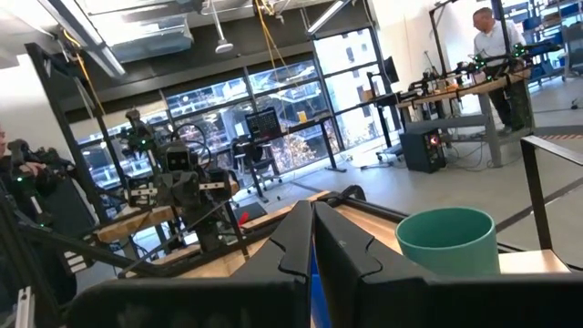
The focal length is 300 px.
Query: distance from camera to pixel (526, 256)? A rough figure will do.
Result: Roughly 34 centimeters from the viewpoint.
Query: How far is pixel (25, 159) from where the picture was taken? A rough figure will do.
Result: Around 166 centimeters.
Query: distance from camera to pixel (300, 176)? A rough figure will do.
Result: It's about 501 centimeters away.
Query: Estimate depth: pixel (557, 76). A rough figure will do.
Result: 416 centimeters, roughly.
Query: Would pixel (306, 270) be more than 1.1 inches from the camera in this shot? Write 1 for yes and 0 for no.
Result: 1
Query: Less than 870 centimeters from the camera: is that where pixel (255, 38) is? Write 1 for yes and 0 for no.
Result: 1
